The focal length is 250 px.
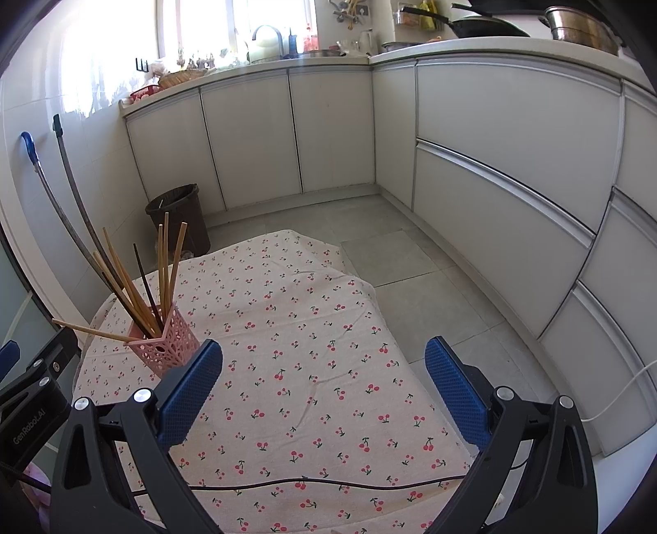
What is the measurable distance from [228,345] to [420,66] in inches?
39.16

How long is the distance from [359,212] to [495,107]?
0.865 meters

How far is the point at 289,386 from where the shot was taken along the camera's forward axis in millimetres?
312

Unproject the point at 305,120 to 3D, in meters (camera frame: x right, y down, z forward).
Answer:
(-0.086, -0.708, 1.032)

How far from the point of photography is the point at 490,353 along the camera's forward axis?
566 mm

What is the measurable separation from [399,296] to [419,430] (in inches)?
22.06

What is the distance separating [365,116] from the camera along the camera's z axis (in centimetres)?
107.5

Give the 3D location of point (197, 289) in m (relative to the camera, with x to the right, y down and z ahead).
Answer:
(-0.258, 0.037, 0.471)

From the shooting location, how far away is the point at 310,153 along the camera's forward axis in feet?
3.758

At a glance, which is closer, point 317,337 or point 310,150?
point 317,337

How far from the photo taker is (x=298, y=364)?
1.114 ft

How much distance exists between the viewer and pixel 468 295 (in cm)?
74.4

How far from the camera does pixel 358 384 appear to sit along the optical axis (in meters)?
0.307

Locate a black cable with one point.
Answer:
(299, 479)

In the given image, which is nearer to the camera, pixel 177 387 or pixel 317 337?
pixel 177 387

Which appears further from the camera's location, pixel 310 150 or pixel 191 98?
pixel 310 150

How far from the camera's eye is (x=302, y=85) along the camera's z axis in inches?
36.22

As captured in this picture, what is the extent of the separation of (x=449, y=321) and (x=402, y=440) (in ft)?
1.720
